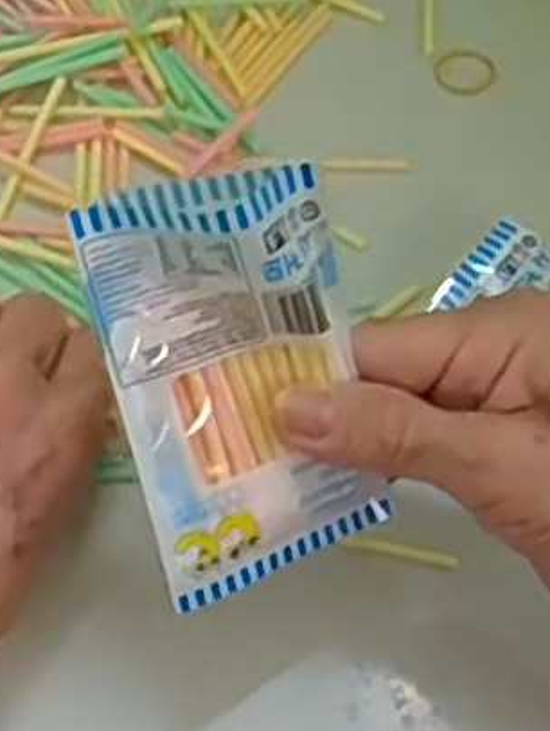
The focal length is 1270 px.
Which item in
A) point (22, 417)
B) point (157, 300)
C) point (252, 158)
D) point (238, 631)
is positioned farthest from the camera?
point (252, 158)

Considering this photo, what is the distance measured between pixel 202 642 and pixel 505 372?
12.6 cm

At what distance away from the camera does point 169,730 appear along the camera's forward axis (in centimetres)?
35.8

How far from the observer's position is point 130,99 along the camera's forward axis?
46.3 cm

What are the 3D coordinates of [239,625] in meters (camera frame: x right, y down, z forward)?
(-0.010, 0.076, 0.369)

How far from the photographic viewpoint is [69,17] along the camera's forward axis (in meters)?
0.482

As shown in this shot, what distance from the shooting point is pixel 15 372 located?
0.340 meters

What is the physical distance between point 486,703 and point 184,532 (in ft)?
0.369

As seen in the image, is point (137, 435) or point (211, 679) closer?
point (137, 435)

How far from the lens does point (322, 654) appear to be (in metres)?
0.368

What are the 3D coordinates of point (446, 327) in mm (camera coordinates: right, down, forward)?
(42, -9, 309)

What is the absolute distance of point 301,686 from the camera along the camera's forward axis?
36.4cm

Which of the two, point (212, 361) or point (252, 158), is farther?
point (252, 158)

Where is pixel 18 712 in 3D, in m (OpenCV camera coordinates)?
(-0.073, 0.099, 0.363)

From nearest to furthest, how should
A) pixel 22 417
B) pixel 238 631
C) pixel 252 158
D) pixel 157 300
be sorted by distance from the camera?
pixel 157 300 < pixel 22 417 < pixel 238 631 < pixel 252 158

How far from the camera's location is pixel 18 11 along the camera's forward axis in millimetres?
488

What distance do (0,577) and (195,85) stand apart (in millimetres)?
217

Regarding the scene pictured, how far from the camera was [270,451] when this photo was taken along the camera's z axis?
12.51 inches

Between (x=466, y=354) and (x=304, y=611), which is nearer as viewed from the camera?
(x=466, y=354)

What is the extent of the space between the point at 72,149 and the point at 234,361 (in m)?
0.179

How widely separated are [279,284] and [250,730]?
0.138 m

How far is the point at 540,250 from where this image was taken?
1.329 ft

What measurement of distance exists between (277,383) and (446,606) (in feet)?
0.328
